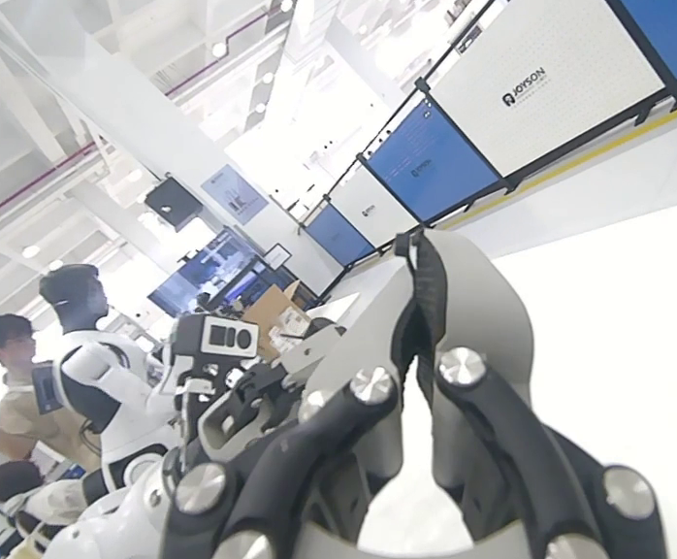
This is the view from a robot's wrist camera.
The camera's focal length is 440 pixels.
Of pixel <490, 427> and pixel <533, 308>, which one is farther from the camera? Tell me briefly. My answer is pixel <533, 308>.
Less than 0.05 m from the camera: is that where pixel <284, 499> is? no
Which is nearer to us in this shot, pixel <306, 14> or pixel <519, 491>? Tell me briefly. Pixel <519, 491>, it seems.
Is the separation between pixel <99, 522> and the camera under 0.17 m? no
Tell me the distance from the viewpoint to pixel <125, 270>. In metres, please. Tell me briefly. Around 5.625 m.
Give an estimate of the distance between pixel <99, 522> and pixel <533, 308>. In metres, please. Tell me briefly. 0.483 m or so.
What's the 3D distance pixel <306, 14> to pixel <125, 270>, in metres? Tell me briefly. ~3.896 m
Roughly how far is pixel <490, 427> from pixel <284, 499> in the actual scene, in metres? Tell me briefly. About 0.035 m.
